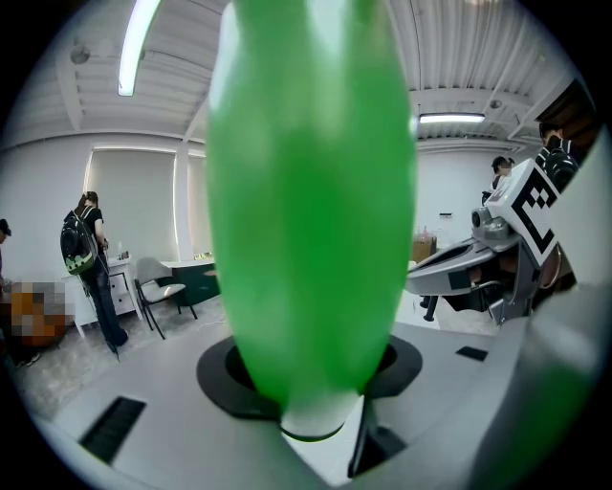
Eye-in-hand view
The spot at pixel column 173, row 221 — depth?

1.91 metres

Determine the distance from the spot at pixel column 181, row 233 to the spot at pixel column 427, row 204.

4.80 metres

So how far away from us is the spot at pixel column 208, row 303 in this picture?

1.64 metres

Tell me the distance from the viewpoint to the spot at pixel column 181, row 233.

1.95 metres

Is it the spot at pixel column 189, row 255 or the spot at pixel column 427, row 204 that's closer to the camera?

the spot at pixel column 189, row 255

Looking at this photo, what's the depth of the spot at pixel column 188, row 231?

2.06 metres

